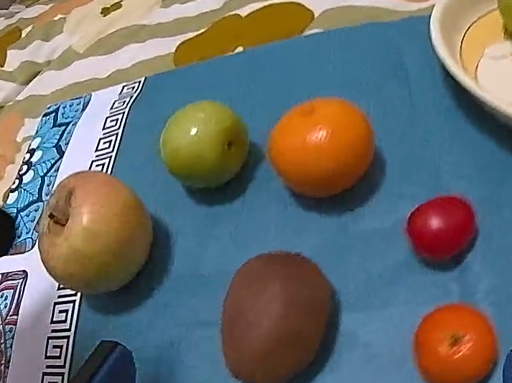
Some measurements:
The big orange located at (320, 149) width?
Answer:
0.055 m.
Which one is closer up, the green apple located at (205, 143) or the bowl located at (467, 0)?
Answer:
The green apple.
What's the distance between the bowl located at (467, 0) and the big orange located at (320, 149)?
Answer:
0.185 m.
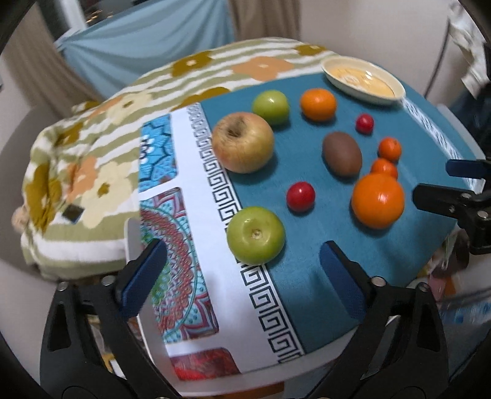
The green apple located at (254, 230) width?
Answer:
0.049 m.
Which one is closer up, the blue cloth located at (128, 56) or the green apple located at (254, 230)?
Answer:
The green apple.
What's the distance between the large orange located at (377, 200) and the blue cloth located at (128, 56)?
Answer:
1.665 m.
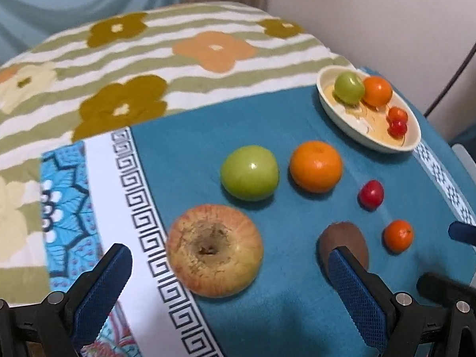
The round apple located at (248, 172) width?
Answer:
0.054 m.
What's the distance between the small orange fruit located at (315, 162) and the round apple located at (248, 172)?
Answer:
0.071 m.
